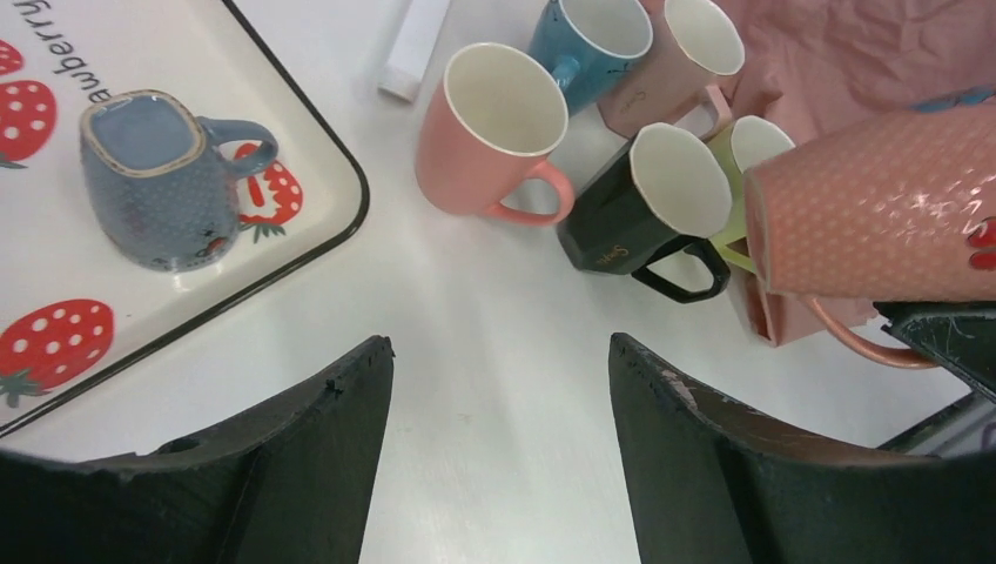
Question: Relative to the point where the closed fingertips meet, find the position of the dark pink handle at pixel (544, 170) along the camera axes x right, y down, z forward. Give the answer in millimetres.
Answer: (26, -88, 164)

